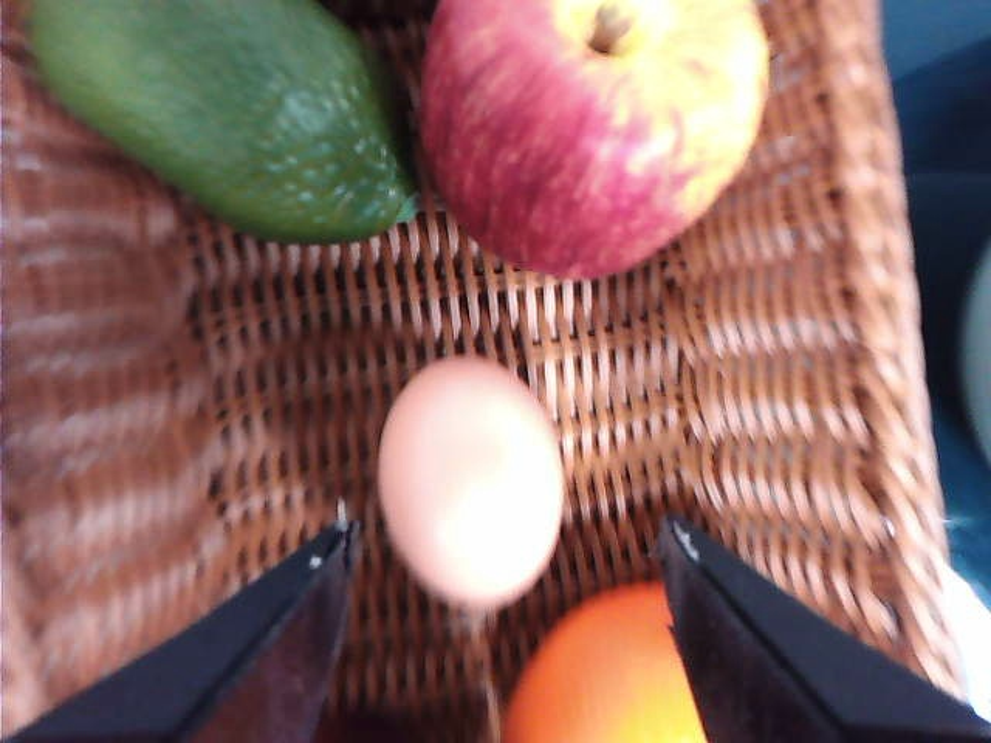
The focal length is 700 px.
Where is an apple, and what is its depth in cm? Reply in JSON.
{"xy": [586, 124], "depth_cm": 12.4}
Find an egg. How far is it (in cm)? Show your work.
Location: (469, 455)
Opposite edges: (470, 358), (470, 610)
Apparent span = 610 − 358 = 252 px
Real span ≈ 6.0 cm
Distance = focal length × real span ÷ apparent span = 700 × 6.0 ÷ 252 = 16.7 cm
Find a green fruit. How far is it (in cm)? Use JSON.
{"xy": [256, 104], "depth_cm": 13.4}
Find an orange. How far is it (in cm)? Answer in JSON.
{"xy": [604, 681], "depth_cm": 15.0}
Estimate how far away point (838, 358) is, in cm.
16.1
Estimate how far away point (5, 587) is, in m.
0.126
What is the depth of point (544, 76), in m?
0.123
